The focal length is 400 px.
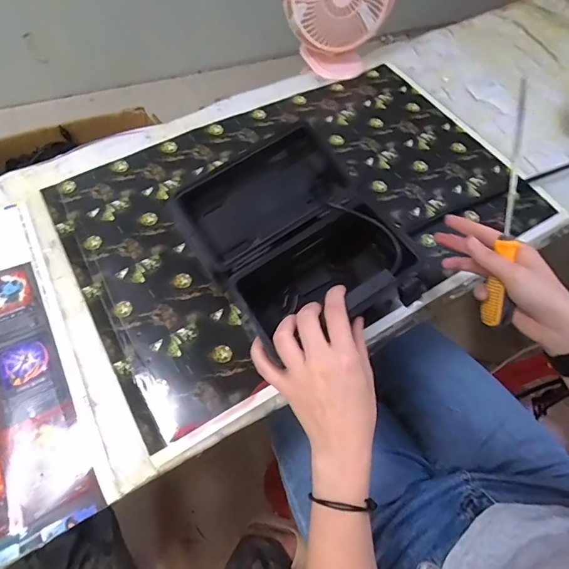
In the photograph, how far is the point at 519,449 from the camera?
1.603 feet

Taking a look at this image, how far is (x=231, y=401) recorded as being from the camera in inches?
16.20

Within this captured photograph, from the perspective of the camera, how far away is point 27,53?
1.563m

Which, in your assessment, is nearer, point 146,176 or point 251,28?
point 146,176

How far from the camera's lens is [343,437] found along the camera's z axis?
33.3 centimetres

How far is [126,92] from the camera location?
1747 mm

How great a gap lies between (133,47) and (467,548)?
1.862 m

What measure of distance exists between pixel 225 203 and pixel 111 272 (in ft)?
0.529

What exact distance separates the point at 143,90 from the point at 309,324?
1765 mm

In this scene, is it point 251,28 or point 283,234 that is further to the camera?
point 251,28

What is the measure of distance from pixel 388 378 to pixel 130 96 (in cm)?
173.8

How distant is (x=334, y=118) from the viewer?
0.604 meters

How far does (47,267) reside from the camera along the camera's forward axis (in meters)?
0.474

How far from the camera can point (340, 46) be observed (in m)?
0.632

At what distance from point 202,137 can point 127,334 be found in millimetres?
309

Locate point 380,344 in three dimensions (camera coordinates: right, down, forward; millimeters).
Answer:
(110, 69, 460)

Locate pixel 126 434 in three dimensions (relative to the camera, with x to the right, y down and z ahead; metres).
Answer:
(-0.155, 0.147, 0.393)

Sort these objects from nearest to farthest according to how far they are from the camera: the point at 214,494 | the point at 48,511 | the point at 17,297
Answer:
1. the point at 48,511
2. the point at 17,297
3. the point at 214,494

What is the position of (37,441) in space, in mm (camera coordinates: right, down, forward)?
(-238, 151, 385)

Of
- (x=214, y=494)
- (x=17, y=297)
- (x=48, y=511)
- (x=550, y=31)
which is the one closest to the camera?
(x=48, y=511)

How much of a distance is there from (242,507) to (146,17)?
1.660 metres

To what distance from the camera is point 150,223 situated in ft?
1.658

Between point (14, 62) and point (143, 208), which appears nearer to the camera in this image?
point (143, 208)
